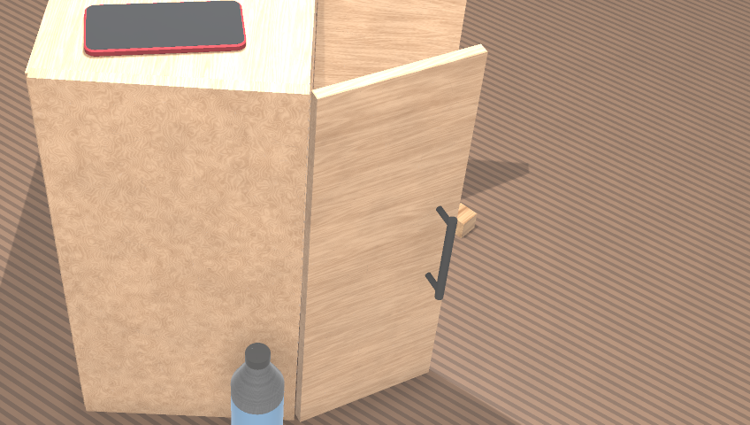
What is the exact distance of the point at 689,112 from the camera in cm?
204.0

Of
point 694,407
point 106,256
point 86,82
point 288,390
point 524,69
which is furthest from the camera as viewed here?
point 524,69

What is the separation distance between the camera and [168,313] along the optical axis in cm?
137.6

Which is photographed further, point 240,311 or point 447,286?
point 447,286

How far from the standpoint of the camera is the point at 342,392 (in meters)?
1.531

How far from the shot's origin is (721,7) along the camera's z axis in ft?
7.441

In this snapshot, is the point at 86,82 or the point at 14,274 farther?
the point at 14,274

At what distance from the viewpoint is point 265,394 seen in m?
1.382

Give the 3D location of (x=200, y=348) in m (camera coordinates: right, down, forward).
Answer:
(-0.214, 0.166, 1.424)

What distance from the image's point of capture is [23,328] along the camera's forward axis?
1.605 metres

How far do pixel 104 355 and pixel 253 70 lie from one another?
47.5cm

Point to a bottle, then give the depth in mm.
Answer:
(257, 390), 1377 mm

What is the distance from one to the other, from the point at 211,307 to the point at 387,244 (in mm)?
220

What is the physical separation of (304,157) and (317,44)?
0.436 m

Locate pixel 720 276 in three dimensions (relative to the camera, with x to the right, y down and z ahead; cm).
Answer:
(52.7, 9.8, 177.3)

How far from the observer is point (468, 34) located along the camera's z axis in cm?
214.5

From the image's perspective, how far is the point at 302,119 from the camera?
1154 mm

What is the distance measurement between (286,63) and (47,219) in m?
0.729
